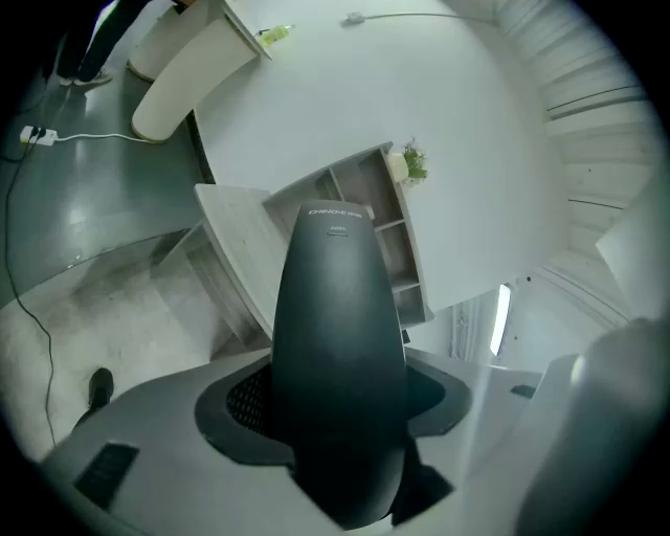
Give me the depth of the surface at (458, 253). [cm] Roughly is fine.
74
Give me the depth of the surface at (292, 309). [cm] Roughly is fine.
9
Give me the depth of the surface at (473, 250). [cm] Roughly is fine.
72
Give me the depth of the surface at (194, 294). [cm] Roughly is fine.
79
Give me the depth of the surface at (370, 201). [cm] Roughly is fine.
71
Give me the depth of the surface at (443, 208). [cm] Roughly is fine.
68
